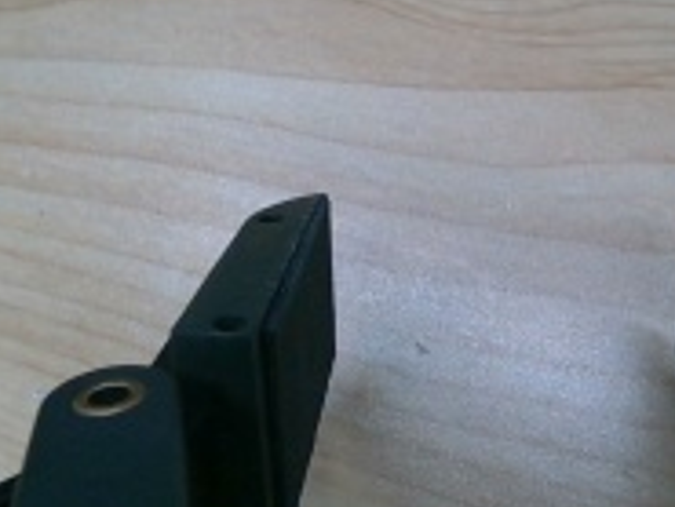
> In this picture, how far from the camera is pixel (596, 180), in cm? Digits only.
12.5
> Find the distance between pixel (74, 413) and the camera. Report lengths in cm. Digits only.
7.0
> Please compare pixel (231, 82) and pixel (428, 304) and say which is nearer to the camera.
pixel (428, 304)
> Range to pixel (436, 103), in cm? Digits only.
13.7
